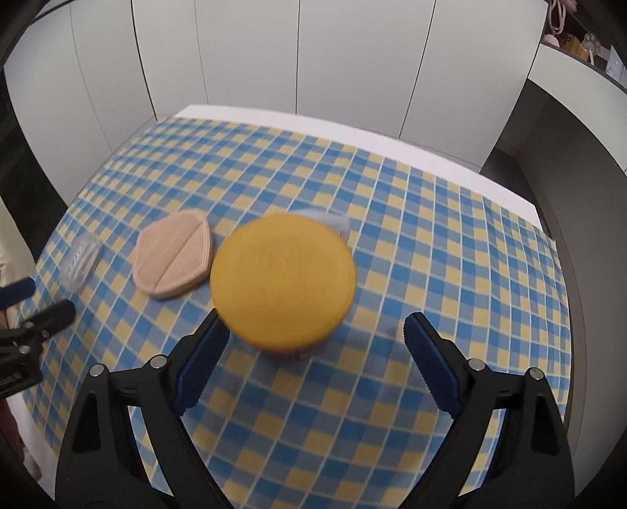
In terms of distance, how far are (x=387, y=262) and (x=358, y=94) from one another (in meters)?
0.916

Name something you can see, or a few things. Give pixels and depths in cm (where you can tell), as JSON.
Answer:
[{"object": "jar", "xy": [282, 280], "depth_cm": 8.8}, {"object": "clear box", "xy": [80, 262]}]

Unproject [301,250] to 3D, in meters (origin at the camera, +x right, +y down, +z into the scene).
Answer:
(-0.005, 0.002, 0.095)

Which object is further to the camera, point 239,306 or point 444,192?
point 444,192

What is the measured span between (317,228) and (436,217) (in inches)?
5.60

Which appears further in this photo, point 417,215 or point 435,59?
point 435,59

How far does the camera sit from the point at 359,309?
0.479ft

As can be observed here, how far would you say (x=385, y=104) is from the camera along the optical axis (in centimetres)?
82.6

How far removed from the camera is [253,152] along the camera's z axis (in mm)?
225

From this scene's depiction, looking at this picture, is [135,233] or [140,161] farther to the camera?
[140,161]

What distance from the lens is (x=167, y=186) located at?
0.196m

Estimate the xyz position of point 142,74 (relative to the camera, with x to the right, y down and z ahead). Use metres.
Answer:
(-0.945, -0.947, 0.801)

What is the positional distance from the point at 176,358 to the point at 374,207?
0.174m

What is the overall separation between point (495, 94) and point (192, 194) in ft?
3.512

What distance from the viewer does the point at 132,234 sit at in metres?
0.165

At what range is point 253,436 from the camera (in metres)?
0.100

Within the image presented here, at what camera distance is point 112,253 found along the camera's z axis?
0.504ft

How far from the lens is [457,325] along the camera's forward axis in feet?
0.460
